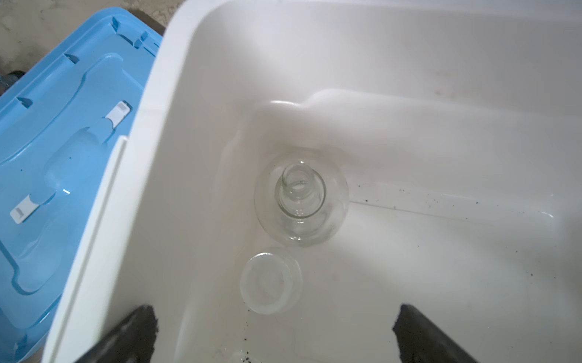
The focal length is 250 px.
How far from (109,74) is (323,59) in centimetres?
30.2

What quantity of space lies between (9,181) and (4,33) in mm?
220

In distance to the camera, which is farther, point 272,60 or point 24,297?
point 24,297

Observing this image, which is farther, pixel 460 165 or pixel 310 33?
pixel 460 165

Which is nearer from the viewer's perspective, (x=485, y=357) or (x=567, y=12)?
(x=567, y=12)

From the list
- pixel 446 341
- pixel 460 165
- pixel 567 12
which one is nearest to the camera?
pixel 446 341

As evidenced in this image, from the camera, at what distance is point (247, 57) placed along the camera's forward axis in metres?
0.128

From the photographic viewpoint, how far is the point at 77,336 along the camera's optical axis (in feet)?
0.244

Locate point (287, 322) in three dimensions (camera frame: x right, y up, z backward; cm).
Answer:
(-0.4, -11.8, -22.3)

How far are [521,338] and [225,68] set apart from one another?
0.305 meters

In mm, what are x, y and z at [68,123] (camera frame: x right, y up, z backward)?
(-265, 64, -281)

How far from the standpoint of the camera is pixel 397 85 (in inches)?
5.47

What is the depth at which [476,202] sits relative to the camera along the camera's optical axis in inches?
9.87

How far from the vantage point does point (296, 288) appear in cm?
23.1

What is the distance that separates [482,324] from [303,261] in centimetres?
16.0

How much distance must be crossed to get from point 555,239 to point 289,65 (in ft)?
0.935

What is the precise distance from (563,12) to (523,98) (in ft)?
0.148

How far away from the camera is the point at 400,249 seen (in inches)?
9.49

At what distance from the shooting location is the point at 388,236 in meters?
0.244

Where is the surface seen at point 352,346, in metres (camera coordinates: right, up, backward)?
(0.052, -0.133, -0.219)

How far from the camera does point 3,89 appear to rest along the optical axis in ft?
0.956

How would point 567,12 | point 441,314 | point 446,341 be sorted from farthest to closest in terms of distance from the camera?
point 441,314
point 567,12
point 446,341

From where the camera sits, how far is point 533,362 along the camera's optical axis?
0.219 metres
